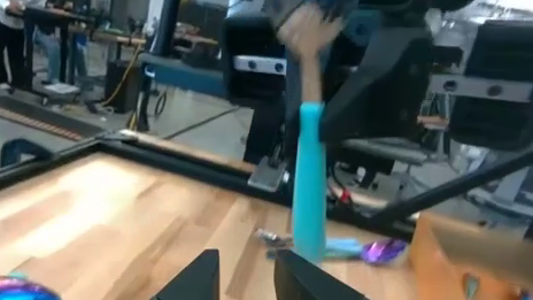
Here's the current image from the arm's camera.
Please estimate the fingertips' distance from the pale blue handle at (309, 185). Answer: ~0.074 meters
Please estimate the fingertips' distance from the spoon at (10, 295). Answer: ~0.255 meters
